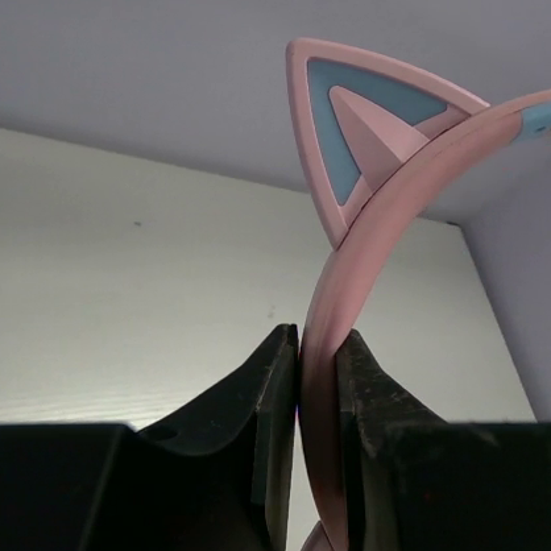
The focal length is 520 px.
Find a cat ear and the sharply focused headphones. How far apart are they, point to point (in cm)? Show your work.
Cat ear: at (367, 108), depth ≈ 12.9 cm
Sharply focused headphones: at (388, 131), depth ≈ 12.9 cm
Gap in the image plane ≈ 0.8 cm
Depth gap = 12.9 - 12.9 = 0.0 cm
Distance = √(gap in the image plane² + depth gap²) = √(0.8² + 0.0²) = 0.8 cm
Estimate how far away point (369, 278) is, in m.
0.13
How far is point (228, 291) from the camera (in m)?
0.56
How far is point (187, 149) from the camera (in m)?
0.60
